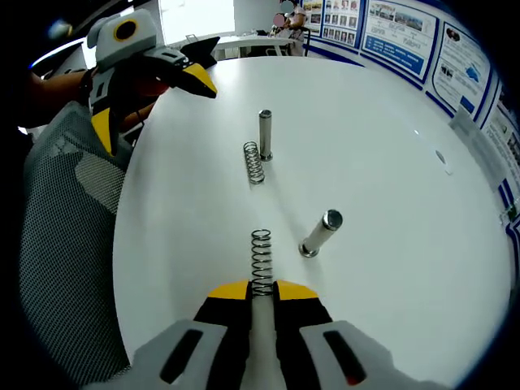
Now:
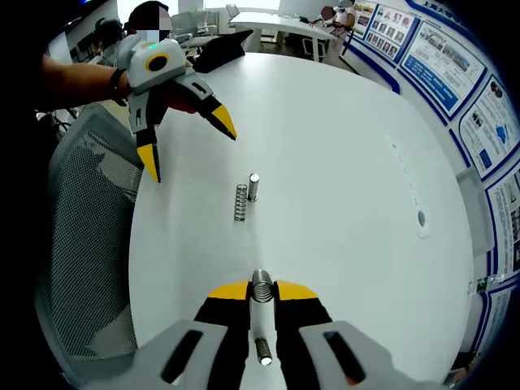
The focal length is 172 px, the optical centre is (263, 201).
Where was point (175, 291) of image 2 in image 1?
[179, 309]
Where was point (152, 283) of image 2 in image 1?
[144, 304]
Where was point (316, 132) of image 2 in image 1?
[309, 98]
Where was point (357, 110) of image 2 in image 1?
[338, 82]
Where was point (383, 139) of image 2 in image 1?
[372, 99]
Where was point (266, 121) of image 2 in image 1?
[255, 98]
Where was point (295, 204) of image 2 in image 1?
[318, 155]
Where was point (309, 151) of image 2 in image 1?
[310, 112]
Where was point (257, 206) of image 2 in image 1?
[274, 167]
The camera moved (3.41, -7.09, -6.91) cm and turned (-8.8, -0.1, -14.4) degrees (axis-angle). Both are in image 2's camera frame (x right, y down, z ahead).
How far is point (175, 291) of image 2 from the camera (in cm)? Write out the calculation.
Match in image 1: (179, 309)
Lens distortion: too large to triangulate
Depth by eye ≈ 18.6 cm
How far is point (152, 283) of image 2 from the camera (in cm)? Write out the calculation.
Match in image 1: (144, 304)
Lens distortion: too large to triangulate
Depth by eye ≈ 18.4 cm
